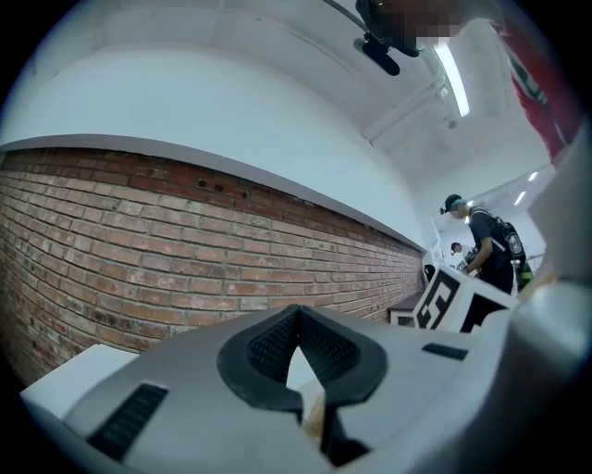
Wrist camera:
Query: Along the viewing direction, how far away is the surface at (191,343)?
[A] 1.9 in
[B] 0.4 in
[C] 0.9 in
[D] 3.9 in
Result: [A]
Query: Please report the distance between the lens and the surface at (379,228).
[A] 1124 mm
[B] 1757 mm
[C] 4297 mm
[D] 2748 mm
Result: [A]
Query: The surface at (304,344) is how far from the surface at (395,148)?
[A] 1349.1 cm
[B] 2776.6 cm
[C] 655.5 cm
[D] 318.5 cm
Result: [D]
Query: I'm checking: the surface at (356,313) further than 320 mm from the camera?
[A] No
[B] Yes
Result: [B]
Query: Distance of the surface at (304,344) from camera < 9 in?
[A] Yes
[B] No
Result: [A]
